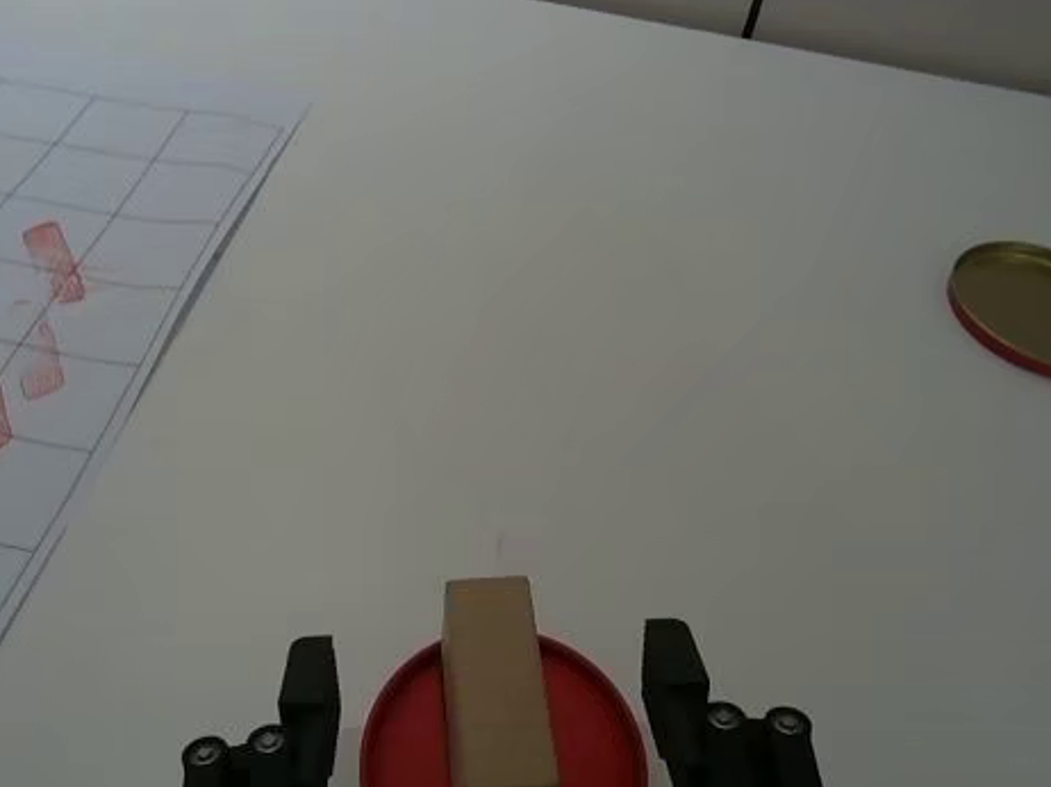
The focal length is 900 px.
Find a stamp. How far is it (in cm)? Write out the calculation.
Pixel: (492, 710)
Edge pixels: (448, 713), (547, 704)
Size in the image = √((547 - 448)² + (713 - 704)²) = 99 px
Actual size ≈ 1.9 cm
Depth = focal length × actual size / size in the image = 900 × 1.9 / 99 = 17.3 cm
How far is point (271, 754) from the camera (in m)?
0.147
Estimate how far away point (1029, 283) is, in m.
0.316
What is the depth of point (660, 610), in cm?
23.8
